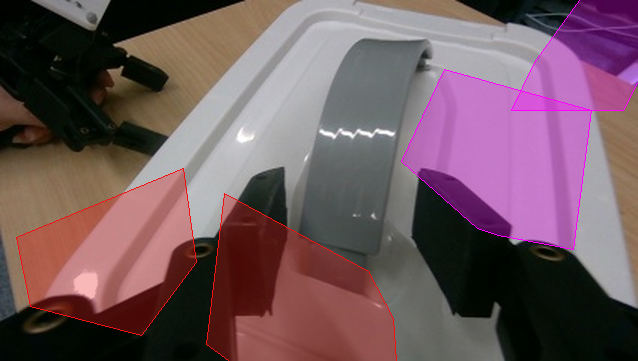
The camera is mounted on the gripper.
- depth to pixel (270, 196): 8.5 cm
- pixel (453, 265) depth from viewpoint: 7.5 cm
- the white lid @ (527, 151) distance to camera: 14.9 cm
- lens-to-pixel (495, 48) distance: 18.8 cm
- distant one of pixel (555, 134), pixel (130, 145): Pixel (130, 145)
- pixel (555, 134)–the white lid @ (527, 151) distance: 1.3 cm
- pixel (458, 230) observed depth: 7.2 cm
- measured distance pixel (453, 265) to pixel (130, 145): 28.1 cm
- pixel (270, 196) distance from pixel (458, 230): 4.6 cm
